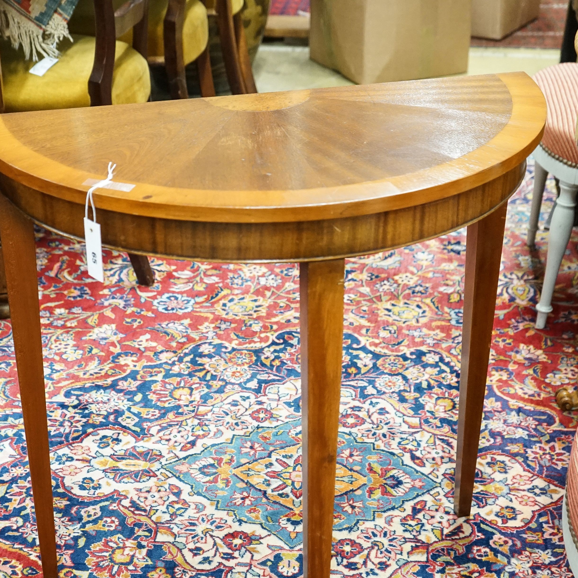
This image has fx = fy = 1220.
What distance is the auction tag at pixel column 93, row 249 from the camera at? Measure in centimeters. 148.7 cm.
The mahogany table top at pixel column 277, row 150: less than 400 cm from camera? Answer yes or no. Yes.
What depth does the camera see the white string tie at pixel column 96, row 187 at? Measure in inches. 57.4 in.
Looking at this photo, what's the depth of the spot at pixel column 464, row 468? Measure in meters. 2.030 m.
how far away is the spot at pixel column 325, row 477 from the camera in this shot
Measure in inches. 62.9 in.
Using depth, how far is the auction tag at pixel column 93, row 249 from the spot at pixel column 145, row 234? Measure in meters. 0.070 m.
